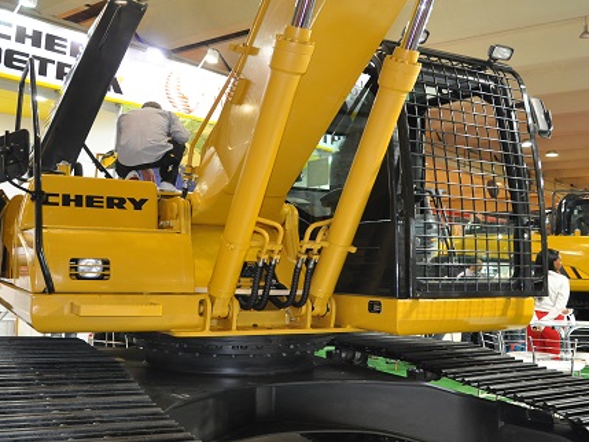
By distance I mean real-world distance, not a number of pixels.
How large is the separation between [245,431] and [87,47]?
6.75ft

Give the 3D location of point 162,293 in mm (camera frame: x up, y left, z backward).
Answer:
(-312, 571, -3140)

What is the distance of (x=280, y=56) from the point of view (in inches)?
102

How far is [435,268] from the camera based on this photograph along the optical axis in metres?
3.47

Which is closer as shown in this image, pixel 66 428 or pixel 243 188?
pixel 66 428

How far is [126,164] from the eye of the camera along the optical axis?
170 inches

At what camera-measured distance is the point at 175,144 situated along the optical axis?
4372 millimetres

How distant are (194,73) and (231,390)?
27.6 ft

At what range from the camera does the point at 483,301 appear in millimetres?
3498

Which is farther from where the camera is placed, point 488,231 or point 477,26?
point 477,26

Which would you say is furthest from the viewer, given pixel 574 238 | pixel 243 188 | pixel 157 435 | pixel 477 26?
pixel 574 238

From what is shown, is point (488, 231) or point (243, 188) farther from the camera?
point (488, 231)

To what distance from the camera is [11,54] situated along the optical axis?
9.11 metres

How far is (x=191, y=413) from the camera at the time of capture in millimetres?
3148

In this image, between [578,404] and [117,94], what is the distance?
8.46 metres

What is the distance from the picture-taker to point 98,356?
132 inches

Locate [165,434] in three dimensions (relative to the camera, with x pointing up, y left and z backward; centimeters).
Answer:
(-67, 41, -229)

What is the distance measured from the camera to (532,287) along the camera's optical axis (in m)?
3.67

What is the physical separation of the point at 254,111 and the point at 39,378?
1.39 metres

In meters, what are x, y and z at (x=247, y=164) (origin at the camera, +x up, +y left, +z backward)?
(0.22, 0.18, -2.83)

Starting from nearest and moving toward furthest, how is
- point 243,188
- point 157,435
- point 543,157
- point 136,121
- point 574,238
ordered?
1. point 157,435
2. point 243,188
3. point 136,121
4. point 574,238
5. point 543,157

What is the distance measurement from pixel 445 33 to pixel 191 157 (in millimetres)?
7258

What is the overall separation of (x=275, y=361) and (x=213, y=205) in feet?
2.93
